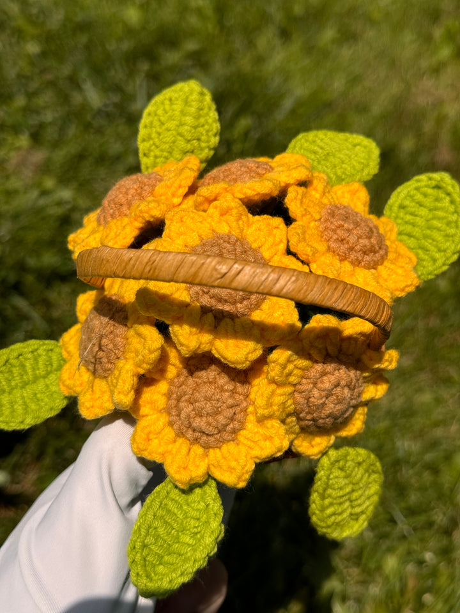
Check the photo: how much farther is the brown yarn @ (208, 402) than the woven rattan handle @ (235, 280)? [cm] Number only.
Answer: 5.5
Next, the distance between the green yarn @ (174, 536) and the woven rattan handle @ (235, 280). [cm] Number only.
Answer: 13.5
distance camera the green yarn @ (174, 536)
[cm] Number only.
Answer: 38.6
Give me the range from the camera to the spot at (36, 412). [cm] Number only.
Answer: 42.8
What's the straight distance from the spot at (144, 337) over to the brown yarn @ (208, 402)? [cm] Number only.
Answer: 4.4
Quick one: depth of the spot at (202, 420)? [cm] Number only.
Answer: 38.7
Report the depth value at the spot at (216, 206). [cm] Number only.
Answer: 39.1
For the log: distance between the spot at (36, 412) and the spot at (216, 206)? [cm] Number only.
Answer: 14.5
